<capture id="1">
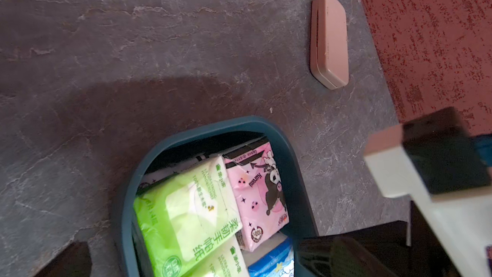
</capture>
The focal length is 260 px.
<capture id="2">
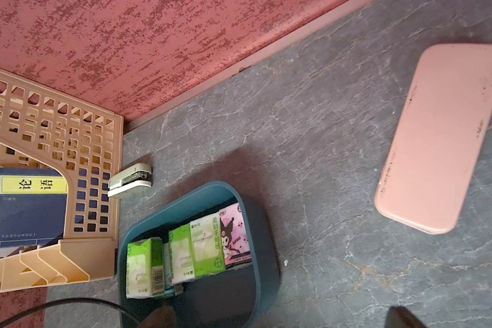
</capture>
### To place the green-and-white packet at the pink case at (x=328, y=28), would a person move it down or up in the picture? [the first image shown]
up

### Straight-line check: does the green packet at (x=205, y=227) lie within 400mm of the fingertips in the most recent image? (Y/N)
Y

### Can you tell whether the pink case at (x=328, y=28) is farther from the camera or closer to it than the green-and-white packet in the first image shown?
farther

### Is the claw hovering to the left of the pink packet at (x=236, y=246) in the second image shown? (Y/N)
N

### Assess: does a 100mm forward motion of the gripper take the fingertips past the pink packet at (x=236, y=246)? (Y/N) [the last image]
N

